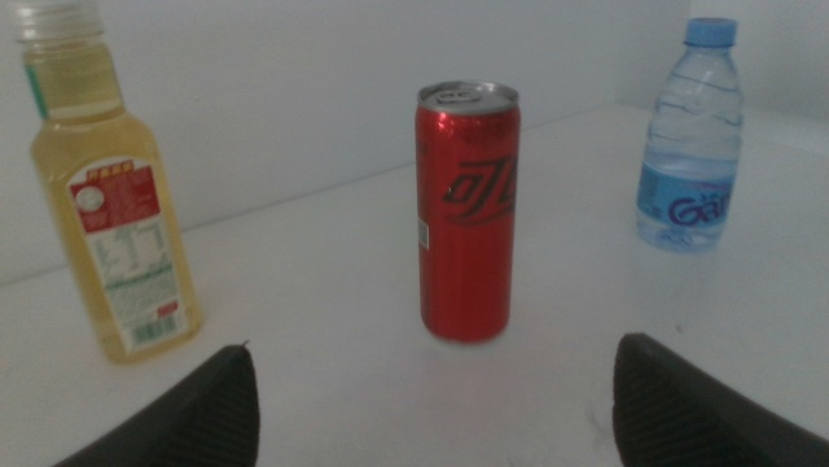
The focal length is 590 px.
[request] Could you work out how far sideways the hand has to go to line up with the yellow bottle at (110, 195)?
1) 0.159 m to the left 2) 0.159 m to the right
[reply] 1)
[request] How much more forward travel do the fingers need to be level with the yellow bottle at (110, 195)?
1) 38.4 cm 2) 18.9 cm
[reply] 2)
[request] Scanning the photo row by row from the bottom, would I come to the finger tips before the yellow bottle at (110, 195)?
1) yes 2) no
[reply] 1)
